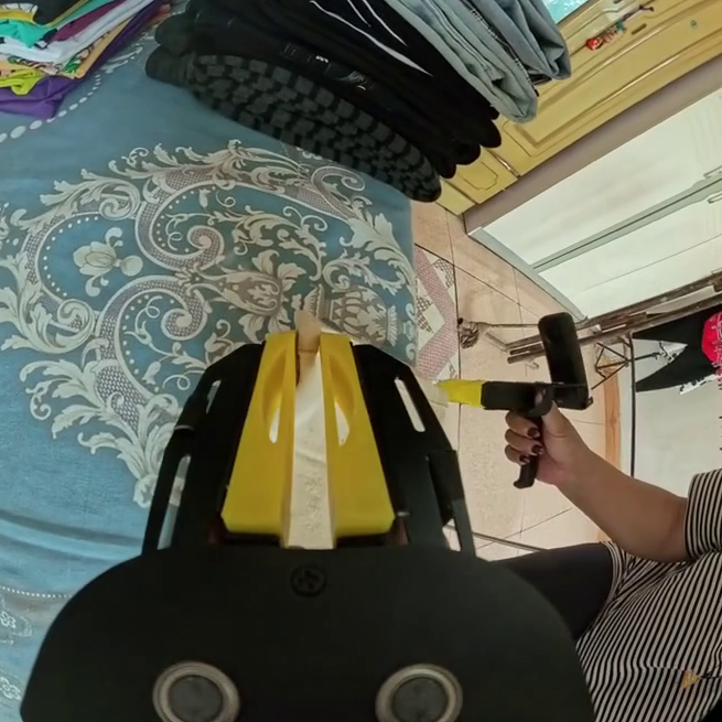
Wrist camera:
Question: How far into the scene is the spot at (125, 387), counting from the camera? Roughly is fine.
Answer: roughly 23 centimetres

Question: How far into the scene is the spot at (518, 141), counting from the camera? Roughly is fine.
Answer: roughly 130 centimetres

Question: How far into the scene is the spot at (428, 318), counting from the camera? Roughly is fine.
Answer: roughly 151 centimetres

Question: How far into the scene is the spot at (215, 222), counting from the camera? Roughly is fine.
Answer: roughly 31 centimetres

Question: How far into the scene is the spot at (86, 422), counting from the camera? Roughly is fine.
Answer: roughly 21 centimetres

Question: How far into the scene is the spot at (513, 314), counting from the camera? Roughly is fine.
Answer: roughly 209 centimetres

